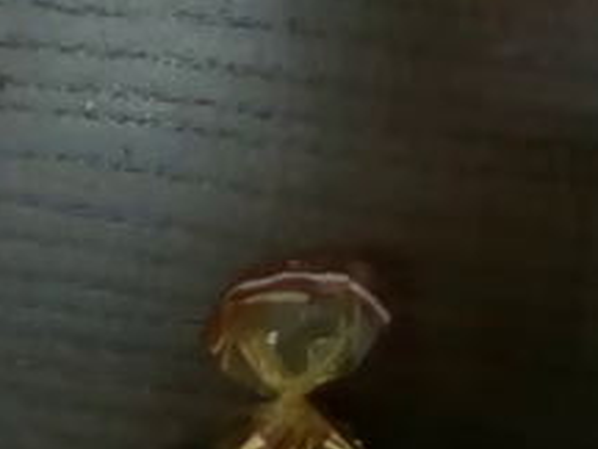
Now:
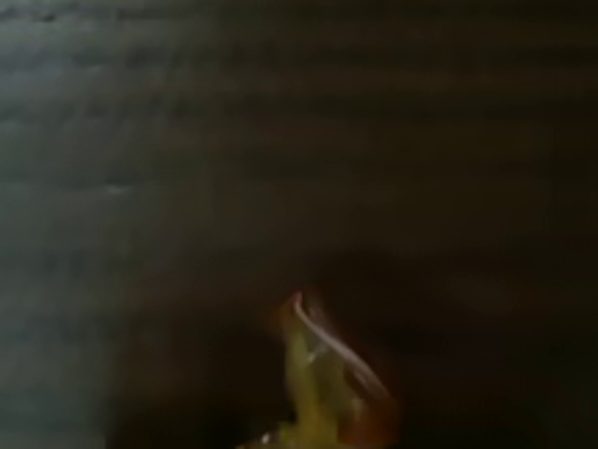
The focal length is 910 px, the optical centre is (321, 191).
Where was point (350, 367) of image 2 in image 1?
moved
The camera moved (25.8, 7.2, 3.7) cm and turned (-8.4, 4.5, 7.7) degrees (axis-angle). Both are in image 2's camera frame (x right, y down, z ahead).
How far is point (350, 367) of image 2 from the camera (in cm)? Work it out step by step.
In image 1: it moved, so can't triangulate
Depth by eye ≈ 8.9 cm
